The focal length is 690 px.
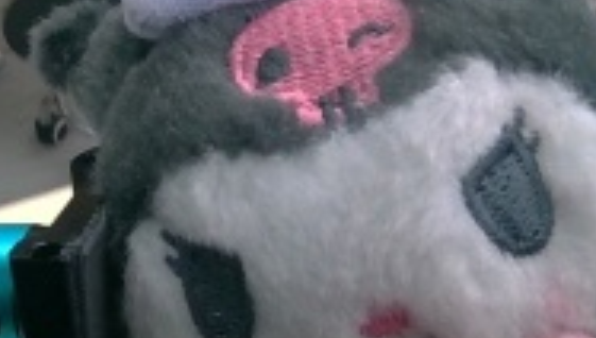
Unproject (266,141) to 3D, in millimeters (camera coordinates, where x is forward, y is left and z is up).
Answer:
(70, 3, 3)

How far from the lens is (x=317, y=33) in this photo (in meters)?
0.074

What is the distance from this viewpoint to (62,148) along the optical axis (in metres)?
1.349

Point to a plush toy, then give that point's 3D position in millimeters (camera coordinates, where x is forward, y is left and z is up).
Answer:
[374,231], at (67, -7, -6)

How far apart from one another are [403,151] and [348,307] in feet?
0.053

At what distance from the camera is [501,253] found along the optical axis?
0.067 meters

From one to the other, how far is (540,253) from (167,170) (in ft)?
0.127

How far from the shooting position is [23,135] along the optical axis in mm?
1360

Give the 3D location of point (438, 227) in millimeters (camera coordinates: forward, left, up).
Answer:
(66, -13, -6)

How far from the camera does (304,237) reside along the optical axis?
0.067 metres

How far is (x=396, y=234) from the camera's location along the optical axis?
6.6cm

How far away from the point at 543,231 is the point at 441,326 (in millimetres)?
14

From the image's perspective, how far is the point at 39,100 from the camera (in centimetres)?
144.5

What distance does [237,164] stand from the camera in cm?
7.0
